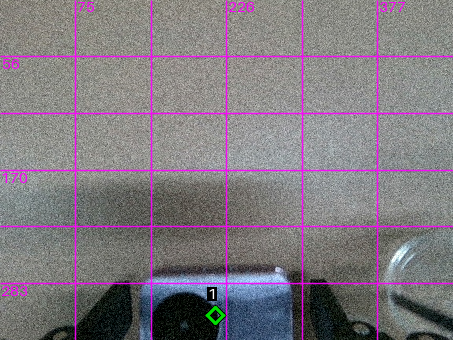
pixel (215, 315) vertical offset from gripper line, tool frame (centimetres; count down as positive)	+0.5
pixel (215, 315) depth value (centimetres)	14.4
